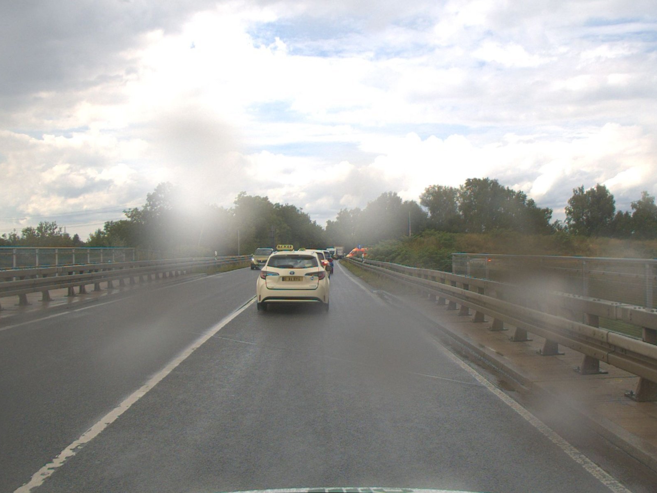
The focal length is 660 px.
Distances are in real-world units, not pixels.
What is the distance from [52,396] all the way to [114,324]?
20.5 feet

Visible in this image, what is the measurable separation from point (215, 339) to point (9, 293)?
6.16 m

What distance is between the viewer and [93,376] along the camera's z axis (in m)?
7.77

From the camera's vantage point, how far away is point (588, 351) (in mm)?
7196

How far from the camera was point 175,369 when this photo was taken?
8236 millimetres

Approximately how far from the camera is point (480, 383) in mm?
7569

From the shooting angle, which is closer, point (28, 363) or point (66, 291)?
point (28, 363)

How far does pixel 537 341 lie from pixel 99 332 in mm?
7448

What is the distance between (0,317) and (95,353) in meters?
5.13

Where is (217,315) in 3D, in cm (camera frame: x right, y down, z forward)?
(-251, 148, 1493)

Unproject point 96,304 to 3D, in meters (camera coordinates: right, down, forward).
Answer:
(-6.07, 1.45, 17.34)

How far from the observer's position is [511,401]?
22.1 ft

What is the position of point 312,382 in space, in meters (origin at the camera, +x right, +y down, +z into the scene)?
(-0.18, 1.48, 7.56)

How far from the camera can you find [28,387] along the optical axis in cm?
715

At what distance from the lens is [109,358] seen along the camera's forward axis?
9004mm

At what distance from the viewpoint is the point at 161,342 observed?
34.9ft

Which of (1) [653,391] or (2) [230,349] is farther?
(2) [230,349]

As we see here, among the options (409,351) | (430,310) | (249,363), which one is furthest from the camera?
(430,310)

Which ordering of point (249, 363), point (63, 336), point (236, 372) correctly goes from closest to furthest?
point (236, 372) < point (249, 363) < point (63, 336)

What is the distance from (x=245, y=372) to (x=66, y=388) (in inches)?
82.9

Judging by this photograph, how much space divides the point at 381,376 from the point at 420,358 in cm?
160

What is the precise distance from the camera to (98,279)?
2053 cm

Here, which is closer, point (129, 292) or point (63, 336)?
point (63, 336)
